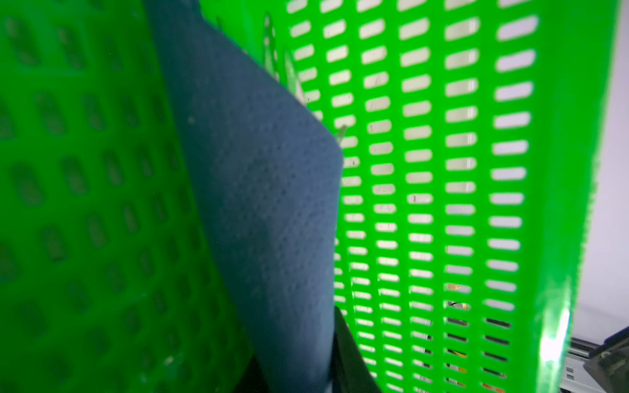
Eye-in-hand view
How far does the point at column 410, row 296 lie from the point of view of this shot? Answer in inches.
3.6in.

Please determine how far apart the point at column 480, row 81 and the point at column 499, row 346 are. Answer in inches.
3.5in.

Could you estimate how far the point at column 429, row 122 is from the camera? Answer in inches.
2.8in.

